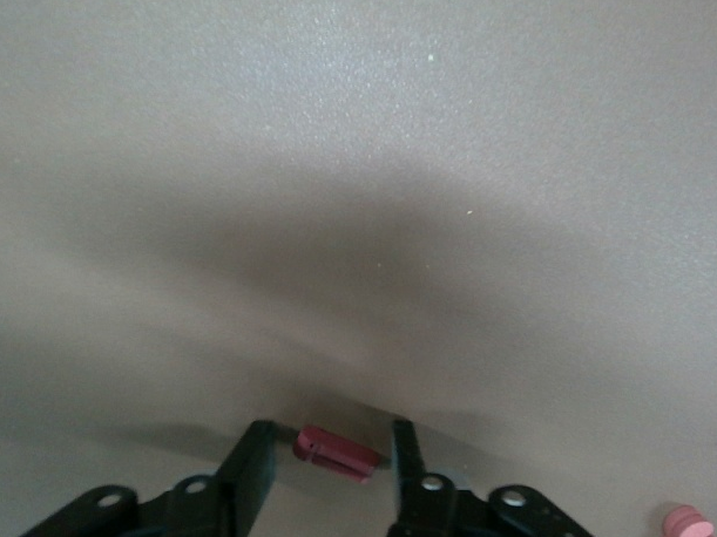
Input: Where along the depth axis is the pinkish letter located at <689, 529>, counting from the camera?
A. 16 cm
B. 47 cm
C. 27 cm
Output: A. 16 cm
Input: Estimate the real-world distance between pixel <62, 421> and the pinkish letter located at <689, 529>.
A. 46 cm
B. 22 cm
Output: B. 22 cm
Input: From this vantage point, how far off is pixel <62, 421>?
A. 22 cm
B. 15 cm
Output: B. 15 cm
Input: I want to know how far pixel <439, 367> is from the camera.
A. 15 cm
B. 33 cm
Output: A. 15 cm
